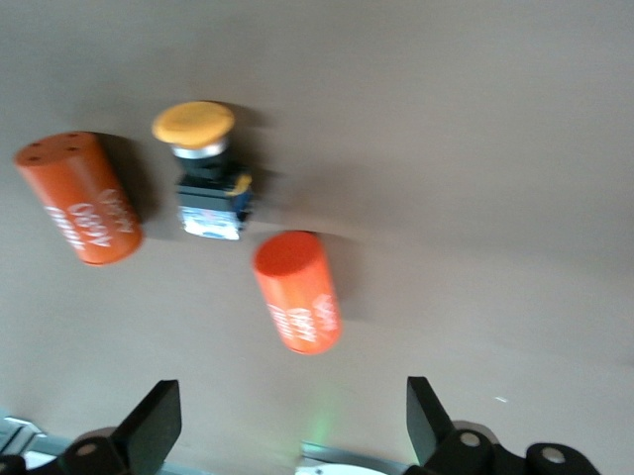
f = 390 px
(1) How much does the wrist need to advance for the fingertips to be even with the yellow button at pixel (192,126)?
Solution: 4.5 centimeters.
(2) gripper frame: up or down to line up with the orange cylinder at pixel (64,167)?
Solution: Up.
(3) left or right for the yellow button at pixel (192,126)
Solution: Left.
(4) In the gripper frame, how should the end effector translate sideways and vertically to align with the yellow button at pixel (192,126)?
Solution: Left: 5.6 centimeters and up: 11.9 centimeters.
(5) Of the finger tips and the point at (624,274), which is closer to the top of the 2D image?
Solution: The point at (624,274).
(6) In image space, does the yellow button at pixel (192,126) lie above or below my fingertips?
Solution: Above.
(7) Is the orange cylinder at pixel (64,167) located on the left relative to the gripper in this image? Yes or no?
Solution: Yes.
